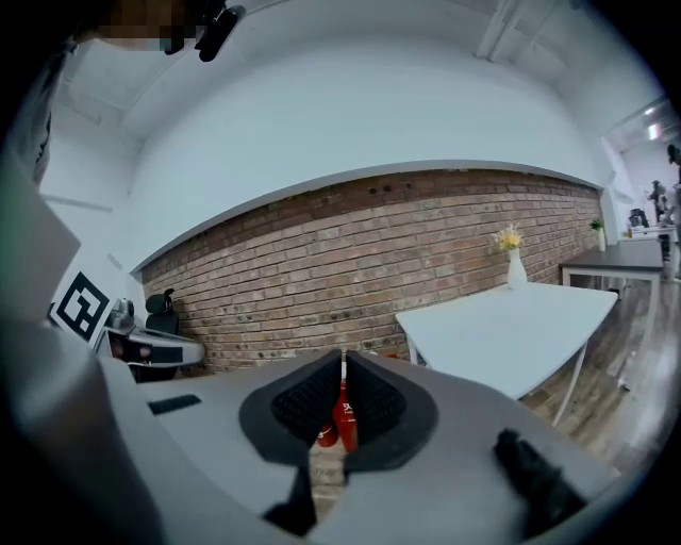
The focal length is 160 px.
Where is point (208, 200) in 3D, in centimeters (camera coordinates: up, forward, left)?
(40.4, 69.9, 75.2)

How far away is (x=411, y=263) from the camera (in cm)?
75.4

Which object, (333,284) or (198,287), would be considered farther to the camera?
(198,287)

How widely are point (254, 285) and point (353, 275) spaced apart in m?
0.56

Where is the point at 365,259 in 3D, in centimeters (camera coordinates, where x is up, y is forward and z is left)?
(6.7, 77.6, -11.2)

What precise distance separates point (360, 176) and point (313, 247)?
41.8cm

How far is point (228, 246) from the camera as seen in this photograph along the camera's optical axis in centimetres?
86.2

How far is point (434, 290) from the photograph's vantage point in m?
0.74

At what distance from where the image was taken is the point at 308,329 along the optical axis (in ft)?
2.67

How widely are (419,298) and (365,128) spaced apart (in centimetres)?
87.7

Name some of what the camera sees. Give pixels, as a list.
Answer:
- vase (516,268)

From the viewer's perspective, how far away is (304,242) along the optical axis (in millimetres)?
807

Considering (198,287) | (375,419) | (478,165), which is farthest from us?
(198,287)

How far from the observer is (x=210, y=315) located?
893mm

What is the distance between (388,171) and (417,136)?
0.23 m

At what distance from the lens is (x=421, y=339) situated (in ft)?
1.52

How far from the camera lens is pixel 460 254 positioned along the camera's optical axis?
72.6 cm

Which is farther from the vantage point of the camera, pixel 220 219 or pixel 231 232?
pixel 231 232
